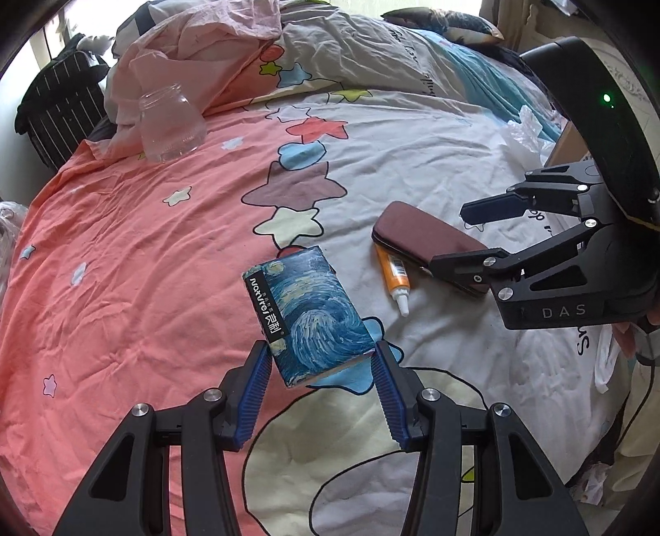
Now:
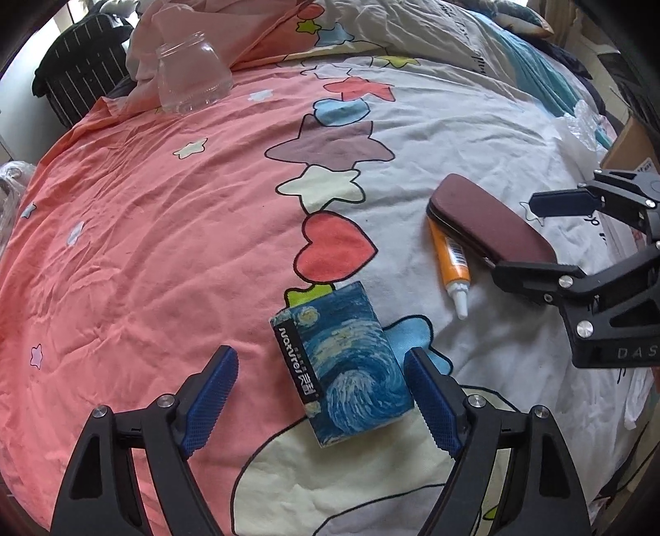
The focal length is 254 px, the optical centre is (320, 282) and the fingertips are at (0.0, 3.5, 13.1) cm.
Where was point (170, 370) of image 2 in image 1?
[183, 380]
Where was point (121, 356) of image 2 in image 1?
[139, 374]
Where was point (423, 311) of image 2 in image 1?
[374, 313]
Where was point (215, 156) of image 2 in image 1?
[201, 204]
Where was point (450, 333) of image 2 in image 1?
[398, 328]
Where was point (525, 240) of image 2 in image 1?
[459, 246]
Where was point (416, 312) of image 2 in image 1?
[369, 315]
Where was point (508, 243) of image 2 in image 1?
[441, 250]
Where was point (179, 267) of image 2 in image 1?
[182, 298]
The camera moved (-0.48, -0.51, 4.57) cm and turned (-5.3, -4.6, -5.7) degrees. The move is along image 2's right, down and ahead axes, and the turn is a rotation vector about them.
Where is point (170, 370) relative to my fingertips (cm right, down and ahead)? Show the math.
Match in image 1: (183, 380)
Lens distortion: large, but it mostly cancels out here
Without the rotation = (183, 380) rotated by (5.3, 4.6, 5.7) degrees = (204, 339)
Disparity in x = 204 - 170 = 34 px
Pixels from centre = 204 - 320 = -116 px
Depth = (focal length * move right - pixels from centre * move ahead) / disparity = (254 * (-0.48) - (-116) * 4.57) / 34 = (-121.92 - (-530.12)) / 34 = 408.2 / 34 = 12.0 cm
Right of the camera ~ -8.5 cm
Down from the camera ~ 5.0 cm
From the fingertips = (right, down, depth) - fingertips = (-8.5, 5.0, 12.0) - (0.0, 3.5, 13.1) = (-8.5, 1.5, -1.1) cm
Between the fingers? no
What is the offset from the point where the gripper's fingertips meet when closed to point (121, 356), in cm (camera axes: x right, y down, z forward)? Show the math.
Match in image 1: (139, 374)
Lens distortion: large, but it mostly cancels out here
Without the rotation = (139, 374) rotated by (5.3, 4.6, 5.7) degrees = (166, 328)
Disparity in x = 166 - 121 = 45 px
Pixels from centre = 166 - 320 = -154 px
Depth = (focal length * move right - pixels from centre * move ahead) / disparity = (254 * (-0.48) - (-154) * 4.57) / 45 = (-121.92 - (-703.78)) / 45 = 581.86 / 45 = 12.9 cm
Right of the camera ~ -13.6 cm
Down from the camera ~ 5.0 cm
From the fingertips = (right, down, depth) - fingertips = (-13.6, 5.0, 12.9) - (0.0, 3.5, 13.1) = (-13.6, 1.5, -0.2) cm
Between the fingers? no
